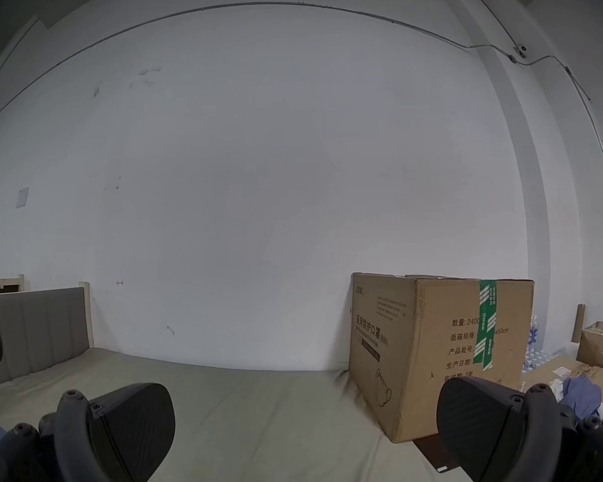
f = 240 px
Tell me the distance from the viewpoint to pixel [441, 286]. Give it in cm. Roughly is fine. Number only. 54
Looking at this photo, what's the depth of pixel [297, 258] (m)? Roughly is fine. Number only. 1.13
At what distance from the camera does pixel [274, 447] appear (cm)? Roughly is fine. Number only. 48
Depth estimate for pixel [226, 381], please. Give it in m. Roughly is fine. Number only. 0.87
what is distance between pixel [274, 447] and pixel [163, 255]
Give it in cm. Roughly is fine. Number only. 101
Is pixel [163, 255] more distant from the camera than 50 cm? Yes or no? Yes.
